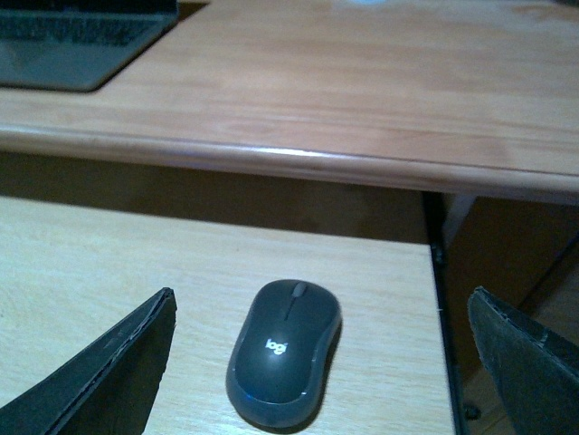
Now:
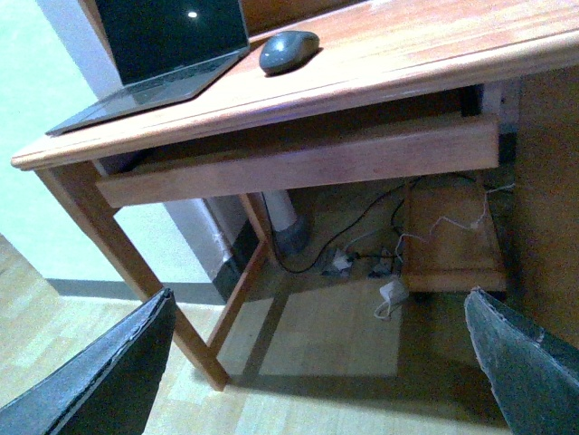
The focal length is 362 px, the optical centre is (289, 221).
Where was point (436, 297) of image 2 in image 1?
hidden
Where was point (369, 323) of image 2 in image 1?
hidden
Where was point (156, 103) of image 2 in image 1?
[32, 80]
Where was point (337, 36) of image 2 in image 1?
[295, 48]
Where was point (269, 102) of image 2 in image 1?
[208, 147]
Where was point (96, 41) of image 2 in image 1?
out of view
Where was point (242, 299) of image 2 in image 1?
hidden
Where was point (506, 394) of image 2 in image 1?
on the gripper
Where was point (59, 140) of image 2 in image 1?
out of view
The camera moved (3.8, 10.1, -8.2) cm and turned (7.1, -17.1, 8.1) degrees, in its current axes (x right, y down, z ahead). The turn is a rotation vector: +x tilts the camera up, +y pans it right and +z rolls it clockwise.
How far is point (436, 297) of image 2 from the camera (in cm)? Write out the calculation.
Same point in image 1: hidden, so can't triangulate
Depth ≈ 100.6 cm
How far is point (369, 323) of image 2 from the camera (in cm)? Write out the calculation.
Same point in image 1: hidden, so can't triangulate
Depth ≈ 101.7 cm
